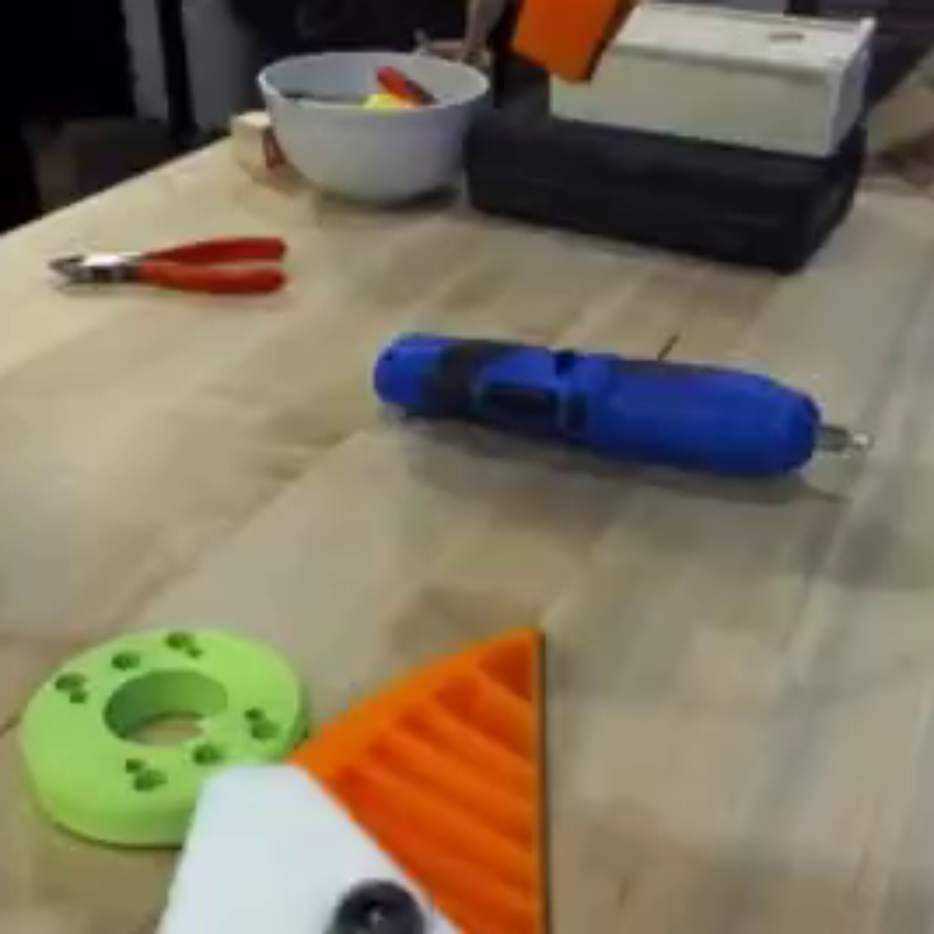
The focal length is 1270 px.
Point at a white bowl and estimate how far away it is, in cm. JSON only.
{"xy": [372, 124], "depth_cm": 79.4}
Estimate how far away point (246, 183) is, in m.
0.88
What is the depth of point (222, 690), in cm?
41.2
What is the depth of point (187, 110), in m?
2.43
